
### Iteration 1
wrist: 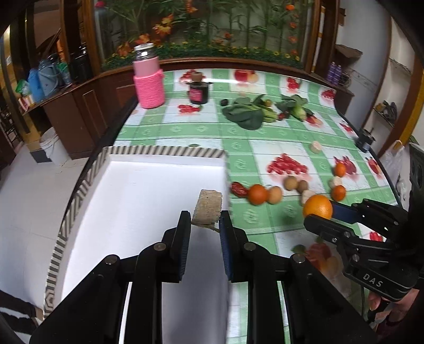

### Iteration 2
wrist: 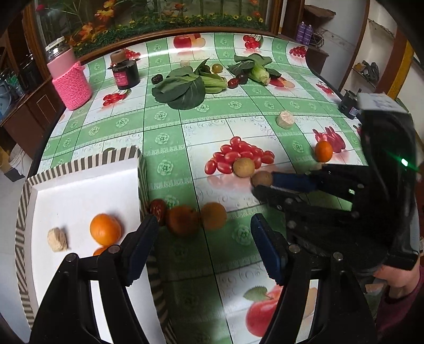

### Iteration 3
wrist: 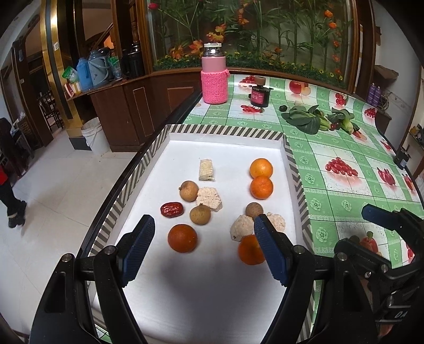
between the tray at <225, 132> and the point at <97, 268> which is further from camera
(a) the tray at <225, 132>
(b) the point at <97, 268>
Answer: a
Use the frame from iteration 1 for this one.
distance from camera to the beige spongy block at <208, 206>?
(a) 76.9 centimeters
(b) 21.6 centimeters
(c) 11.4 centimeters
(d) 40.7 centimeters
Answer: c
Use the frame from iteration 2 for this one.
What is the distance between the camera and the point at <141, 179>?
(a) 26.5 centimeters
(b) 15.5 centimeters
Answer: b
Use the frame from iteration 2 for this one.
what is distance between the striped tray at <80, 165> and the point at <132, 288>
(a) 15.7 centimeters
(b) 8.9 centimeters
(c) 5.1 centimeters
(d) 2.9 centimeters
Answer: a
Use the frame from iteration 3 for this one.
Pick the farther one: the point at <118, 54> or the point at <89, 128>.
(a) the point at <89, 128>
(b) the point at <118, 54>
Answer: a
